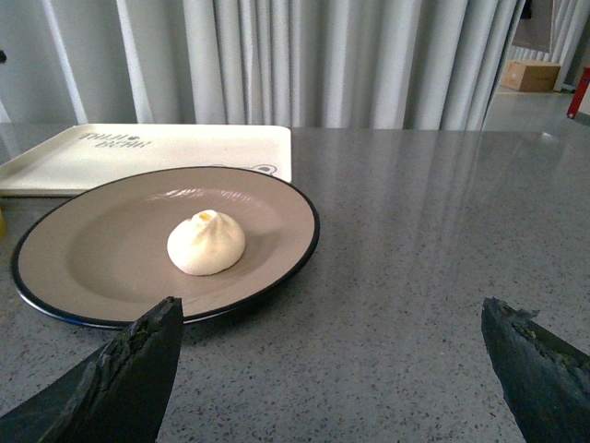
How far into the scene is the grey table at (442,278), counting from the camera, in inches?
12.5
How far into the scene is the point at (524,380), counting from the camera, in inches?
3.3
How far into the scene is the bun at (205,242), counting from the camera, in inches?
10.3
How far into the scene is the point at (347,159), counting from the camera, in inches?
22.5
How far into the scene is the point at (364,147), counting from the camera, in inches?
24.6
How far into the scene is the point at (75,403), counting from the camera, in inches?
2.4
